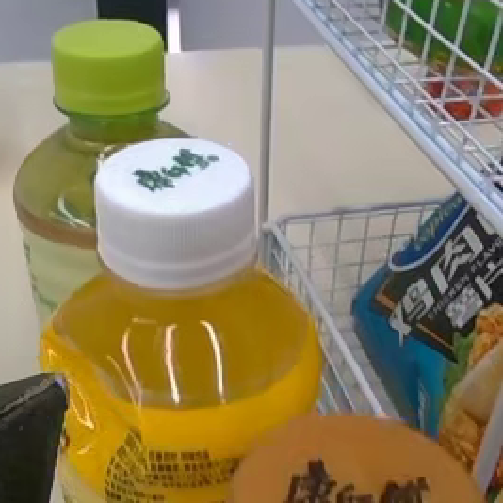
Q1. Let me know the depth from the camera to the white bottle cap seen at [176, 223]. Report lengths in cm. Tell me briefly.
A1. I'd estimate 12.1 centimetres.

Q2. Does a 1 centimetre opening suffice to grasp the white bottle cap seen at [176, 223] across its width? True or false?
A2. False

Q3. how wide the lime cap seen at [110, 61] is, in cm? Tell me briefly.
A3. Close to 2.8 centimetres.

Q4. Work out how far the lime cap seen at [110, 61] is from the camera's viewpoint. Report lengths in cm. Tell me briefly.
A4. It's 18.1 centimetres away.

